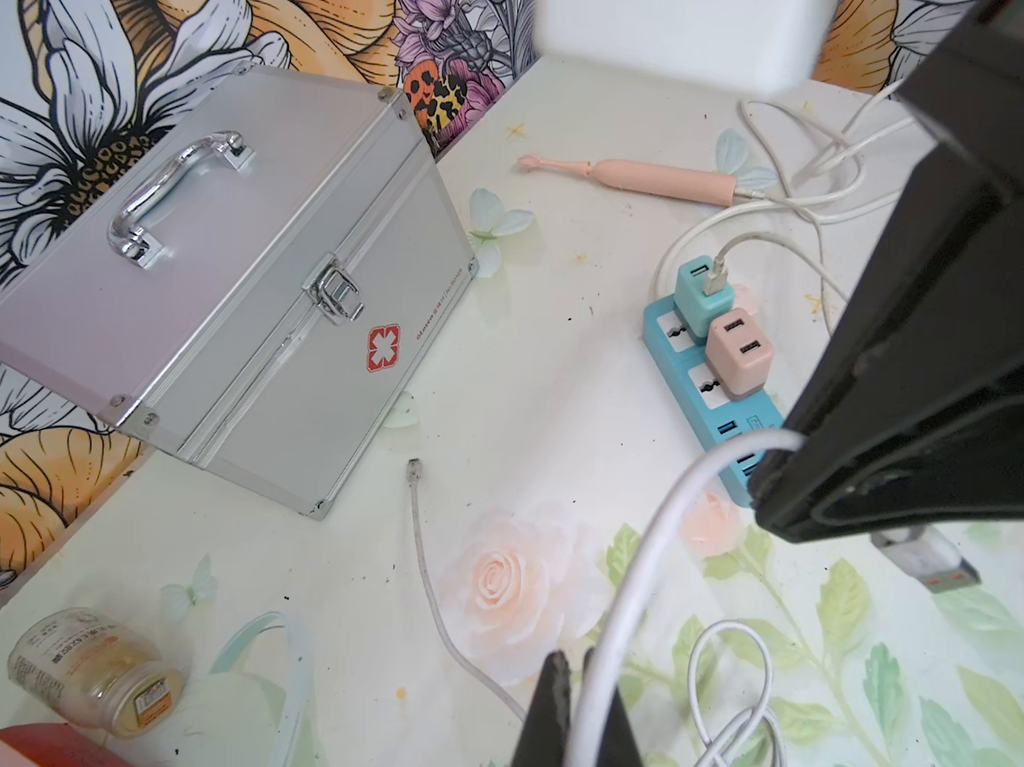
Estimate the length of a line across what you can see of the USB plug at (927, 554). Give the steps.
Actual span ≈ 1.4 cm
Edge pixels: (910, 576), (944, 535)
Apparent span = √((944 - 910)² + (576 - 535)²) = 53 px
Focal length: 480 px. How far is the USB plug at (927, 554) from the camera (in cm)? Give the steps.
Depth = focal length × actual span / apparent span = 480 × 1.4 / 53 = 12.7 cm
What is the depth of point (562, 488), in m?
0.362
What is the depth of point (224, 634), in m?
0.347
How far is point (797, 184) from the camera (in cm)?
45.8
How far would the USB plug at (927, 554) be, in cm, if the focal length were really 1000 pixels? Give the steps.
Depth = focal length × actual span / apparent span = 1000 × 1.4 / 53 = 26.4 cm
